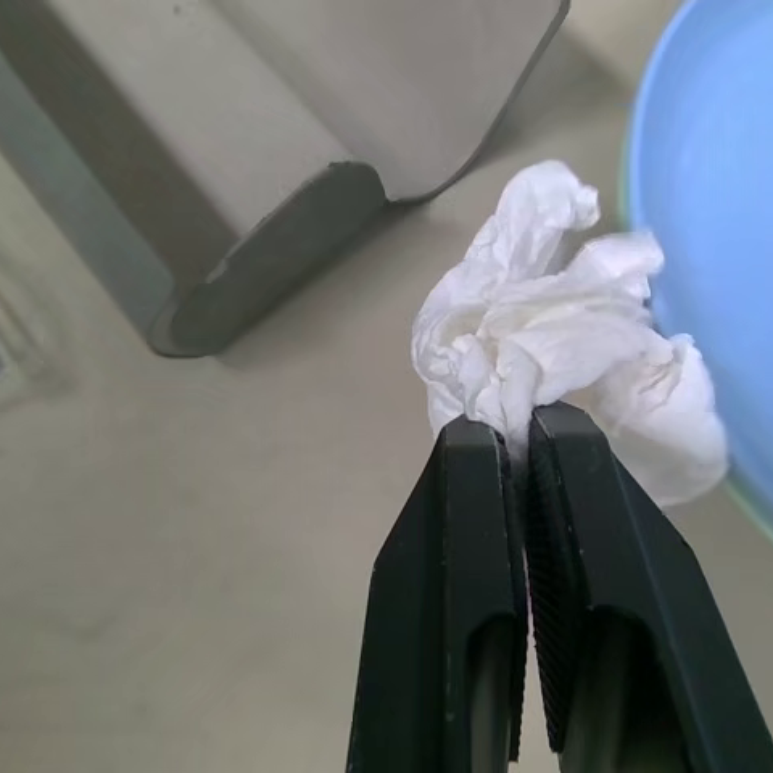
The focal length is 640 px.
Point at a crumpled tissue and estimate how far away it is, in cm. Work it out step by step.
Location: (570, 351)
Edge pixels: (454, 266), (728, 461)
Span in pixels = sqrt((728 - 454)**2 + (461 - 266)**2) = 336 px
Real span ~ 5.5 cm
Distance = focal length * real span / span in pixels = 640 * 5.5 / 336 = 10.5 cm
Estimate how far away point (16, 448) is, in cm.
14.0
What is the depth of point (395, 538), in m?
0.067
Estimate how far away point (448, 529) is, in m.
0.066
